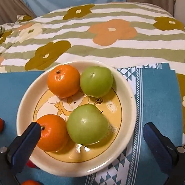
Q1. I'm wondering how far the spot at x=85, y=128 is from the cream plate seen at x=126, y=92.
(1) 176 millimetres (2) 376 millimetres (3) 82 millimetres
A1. (3)

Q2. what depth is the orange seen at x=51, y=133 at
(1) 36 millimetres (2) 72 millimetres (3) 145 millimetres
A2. (3)

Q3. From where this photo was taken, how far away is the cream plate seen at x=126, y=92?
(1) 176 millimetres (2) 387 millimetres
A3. (1)

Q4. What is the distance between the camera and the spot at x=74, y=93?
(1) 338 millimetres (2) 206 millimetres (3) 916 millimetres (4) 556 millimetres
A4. (2)

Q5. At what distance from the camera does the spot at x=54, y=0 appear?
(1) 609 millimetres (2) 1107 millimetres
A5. (2)

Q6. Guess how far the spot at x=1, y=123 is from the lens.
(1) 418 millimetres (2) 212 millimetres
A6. (2)

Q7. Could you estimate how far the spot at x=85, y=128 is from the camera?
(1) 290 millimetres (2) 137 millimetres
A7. (2)

